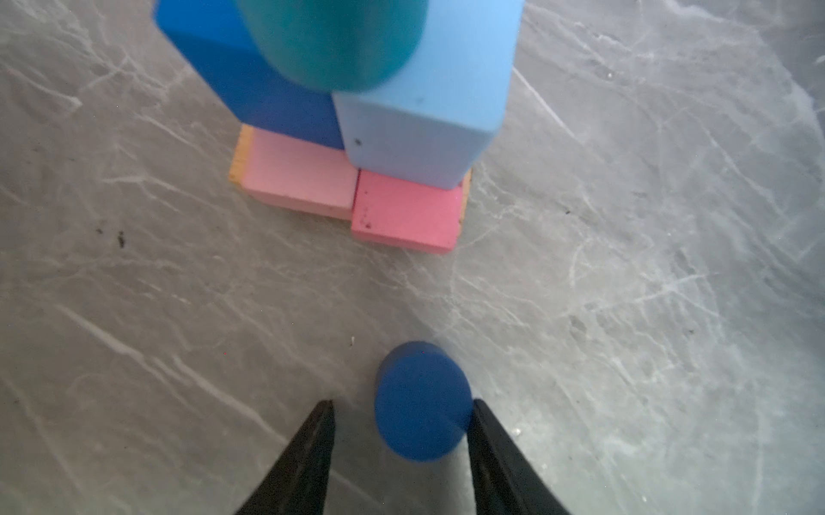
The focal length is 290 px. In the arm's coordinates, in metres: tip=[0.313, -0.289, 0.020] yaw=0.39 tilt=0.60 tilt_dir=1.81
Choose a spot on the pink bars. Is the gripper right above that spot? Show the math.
Pink bars: pixel (299, 174)
Where the gripper would land: (399, 419)
Error right in the image ≈ -0.029 m
Error up in the image ≈ 0.067 m
Image right, in the arm's axes = (cos(yaw), sin(yaw)) = (cos(0.39), sin(0.39)) = (0.925, 0.380)
Image up, in the arm's axes = (-sin(yaw), cos(yaw)) = (-0.380, 0.925)
Move = error right × image right + error up × image up = -0.029 × (0.925, 0.380) + 0.067 × (-0.380, 0.925) = (-0.052, 0.051) m
Goal = tip + move = (0.313, -0.289) + (-0.052, 0.051) = (0.261, -0.238) m
Length of the move = √((-0.052)² + 0.051²) = 0.073 m
Lined up (within 0.02 m)? 0.073 ≥ 0.02, so no
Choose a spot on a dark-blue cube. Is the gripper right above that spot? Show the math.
Dark-blue cube: pixel (249, 75)
Where the gripper would land: (399, 419)
Error right in the image ≈ -0.033 m
Error up in the image ≈ 0.075 m
Image right, in the arm's axes = (cos(yaw), sin(yaw)) = (cos(0.39), sin(0.39)) = (0.925, 0.380)
Image up, in the arm's axes = (-sin(yaw), cos(yaw)) = (-0.380, 0.925)
Move = error right × image right + error up × image up = -0.033 × (0.925, 0.380) + 0.075 × (-0.380, 0.925) = (-0.059, 0.057) m
Goal = tip + move = (0.313, -0.289) + (-0.059, 0.057) = (0.254, -0.232) m
Length of the move = √((-0.059)² + 0.057²) = 0.082 m
Lined up (within 0.02 m)? 0.082 ≥ 0.02, so no
